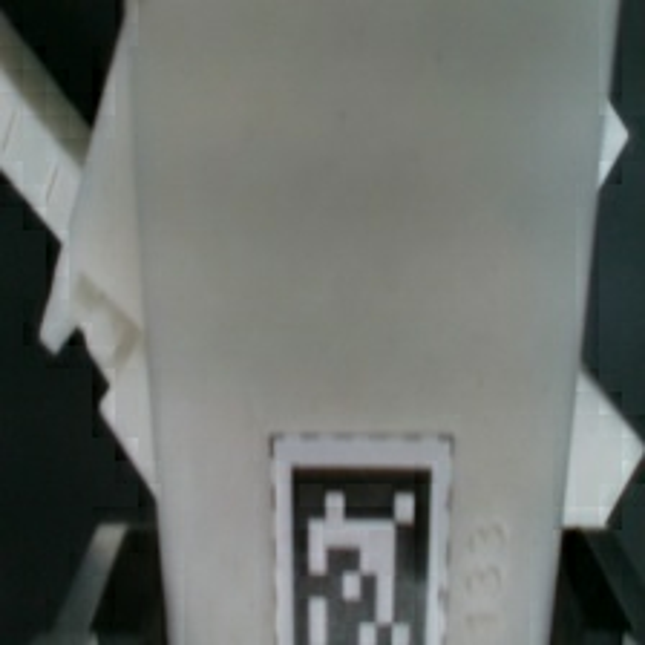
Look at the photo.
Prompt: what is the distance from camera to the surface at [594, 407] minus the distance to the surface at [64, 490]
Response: -15.6 cm

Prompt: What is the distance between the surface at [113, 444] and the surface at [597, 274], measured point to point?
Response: 26.8 cm

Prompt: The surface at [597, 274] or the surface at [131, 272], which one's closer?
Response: The surface at [131, 272]

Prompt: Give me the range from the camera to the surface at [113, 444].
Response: 25.5 cm

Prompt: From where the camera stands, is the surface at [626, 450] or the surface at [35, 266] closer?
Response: The surface at [626, 450]

